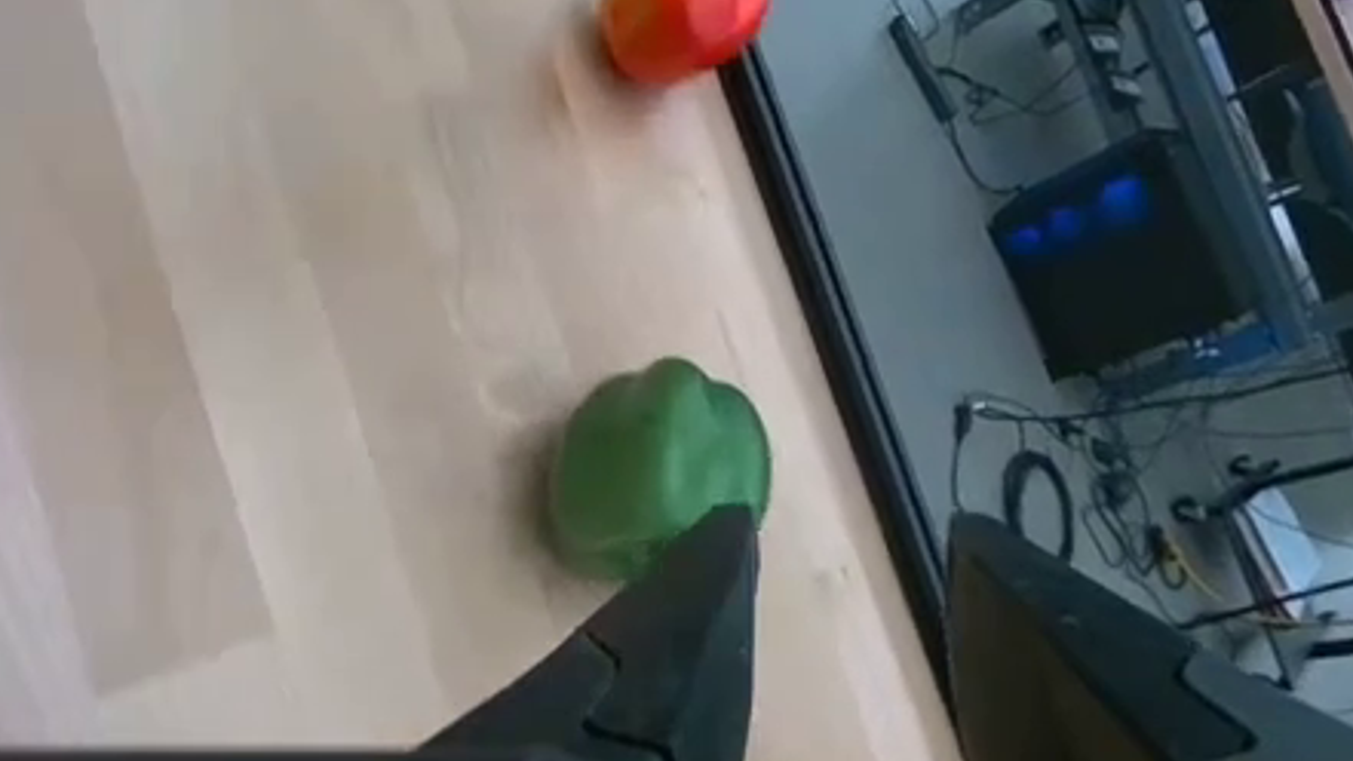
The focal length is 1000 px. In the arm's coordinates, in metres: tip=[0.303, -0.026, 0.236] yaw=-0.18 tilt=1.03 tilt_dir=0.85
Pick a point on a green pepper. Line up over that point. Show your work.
Green pepper: pixel (661, 461)
Spot straight below the gripper: (227, 742)
Gap right in the picture: about 0.102 m
Gap up in the picture: about 0.095 m
Picture right, in the arm's axes = (cos(yaw), sin(yaw)) = (cos(-0.18), sin(-0.18)) = (0.984, -0.179)
Picture up, in the arm's axes = (-sin(yaw), cos(yaw)) = (0.179, 0.984)
Move = gap right * picture right + gap up * picture up = 0.102 * (0.984, -0.179) + 0.095 * (0.179, 0.984) = (0.117, 0.075) m
New position = tip + move = (0.303, -0.026) + (0.117, 0.075) = (0.420, 0.049) m
Distance to move = sqrt(0.117^2 + 0.075^2) = 0.139 m
Lined up to begin with (within 0.02 m)? 0.139 >= 0.02, so no
